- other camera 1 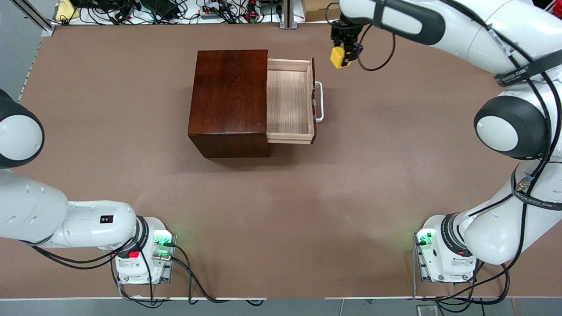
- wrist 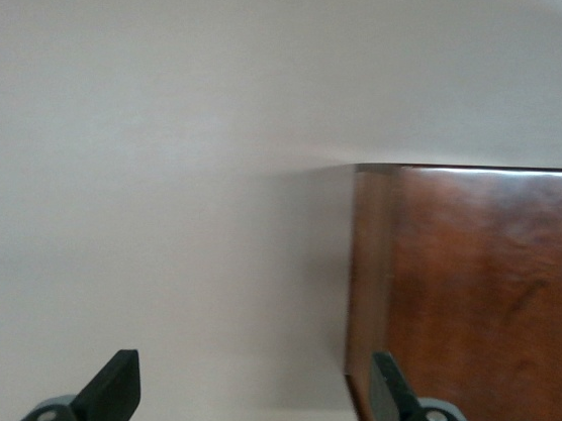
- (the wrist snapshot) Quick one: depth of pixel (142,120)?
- Approximately 59.3 cm
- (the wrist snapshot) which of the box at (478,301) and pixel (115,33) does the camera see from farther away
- Pixel (115,33)
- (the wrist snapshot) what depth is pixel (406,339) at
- Approximately 40.8 cm
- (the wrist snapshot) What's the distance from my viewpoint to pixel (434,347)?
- Approximately 40.9 cm
